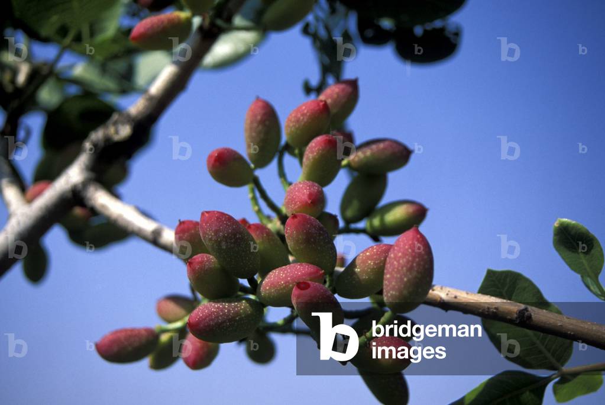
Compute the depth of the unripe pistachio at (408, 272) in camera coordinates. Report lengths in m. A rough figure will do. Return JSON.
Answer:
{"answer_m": 0.22}
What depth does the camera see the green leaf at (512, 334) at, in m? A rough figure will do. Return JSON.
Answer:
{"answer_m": 0.26}
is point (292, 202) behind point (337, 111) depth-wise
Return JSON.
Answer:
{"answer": false}
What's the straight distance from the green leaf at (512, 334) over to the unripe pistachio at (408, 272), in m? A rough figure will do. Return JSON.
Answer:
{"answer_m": 0.06}
